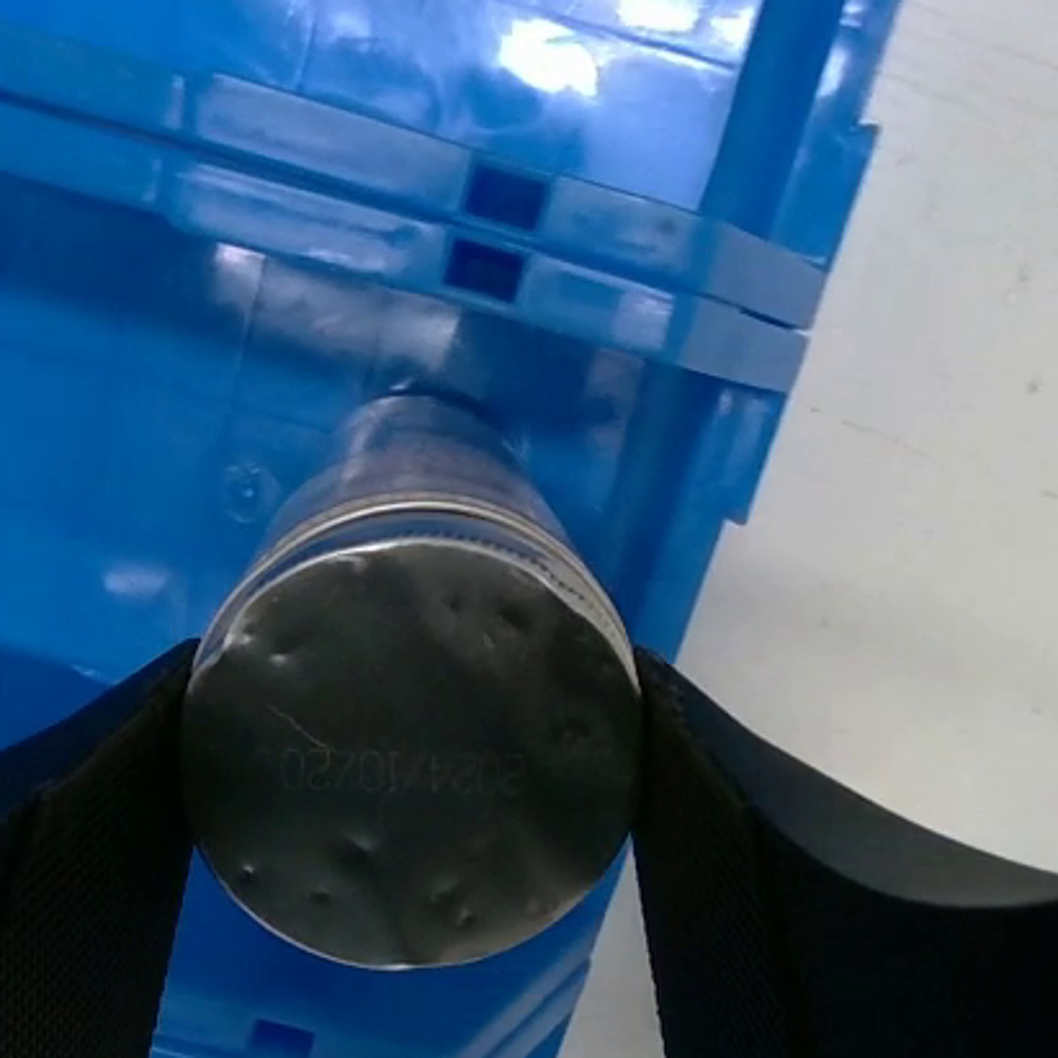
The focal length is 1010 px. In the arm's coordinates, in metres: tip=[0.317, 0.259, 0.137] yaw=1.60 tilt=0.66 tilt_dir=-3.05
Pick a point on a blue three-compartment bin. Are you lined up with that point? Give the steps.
Blue three-compartment bin: pixel (39, 225)
Spot straight below the gripper: (418, 668)
Offset right in the picture ≈ -0.106 m
Offset up in the picture ≈ 0.073 m
Picture right, in the arm's axes = (cos(yaw), sin(yaw)) = (cos(1.60), sin(1.60)) = (-0.029, 1.000)
Picture up, in the arm's axes = (-sin(yaw), cos(yaw)) = (-1.000, -0.029)
Move = offset right * picture right + offset up * picture up = -0.106 * (-0.029, 1.000) + 0.073 * (-1.000, -0.029) = (-0.070, -0.108) m
New position = tip + move = (0.317, 0.259) + (-0.070, -0.108) = (0.247, 0.151) m
Distance to move = sqrt((-0.070)^2 + (-0.108)^2) = 0.129 m
Lined up (within 0.02 m)? 0.129 >= 0.02, so no
